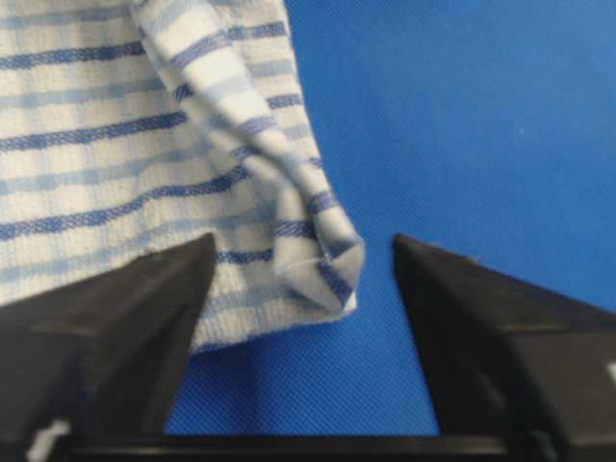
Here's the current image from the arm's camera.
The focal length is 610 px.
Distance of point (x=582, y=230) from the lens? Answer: Point (x=582, y=230) is at a depth of 22.2cm.
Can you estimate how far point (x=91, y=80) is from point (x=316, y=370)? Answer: From point (x=316, y=370) to point (x=91, y=80) it is 12.0cm.
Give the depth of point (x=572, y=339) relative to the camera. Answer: Point (x=572, y=339) lies at roughly 9.1cm from the camera.
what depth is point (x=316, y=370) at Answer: Seen from the camera, point (x=316, y=370) lies at a depth of 19.9cm.
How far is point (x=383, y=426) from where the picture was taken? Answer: Point (x=383, y=426) lies at roughly 19.8cm from the camera.
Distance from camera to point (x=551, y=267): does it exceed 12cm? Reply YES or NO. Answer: YES
